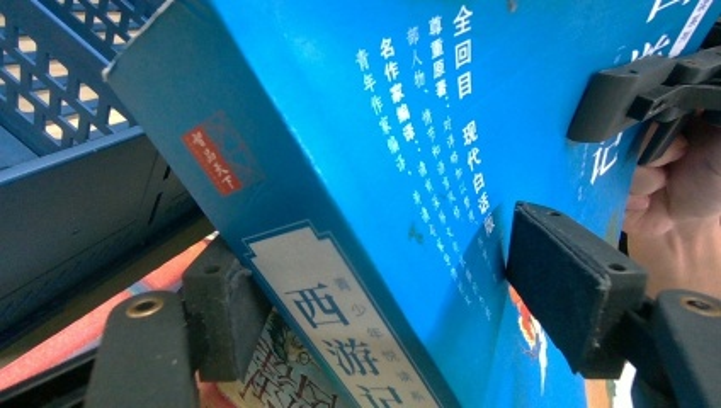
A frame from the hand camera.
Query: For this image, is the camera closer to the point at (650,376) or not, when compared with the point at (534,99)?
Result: yes
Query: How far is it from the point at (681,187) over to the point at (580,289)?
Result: 20.1 centimetres
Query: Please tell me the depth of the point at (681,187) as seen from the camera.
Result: 21.0 centimetres
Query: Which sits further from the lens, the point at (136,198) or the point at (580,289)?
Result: the point at (136,198)
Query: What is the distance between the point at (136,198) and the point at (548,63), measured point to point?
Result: 16.2 centimetres
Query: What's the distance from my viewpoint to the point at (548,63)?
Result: 11.9 centimetres
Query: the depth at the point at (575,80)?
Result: 13.5 centimetres
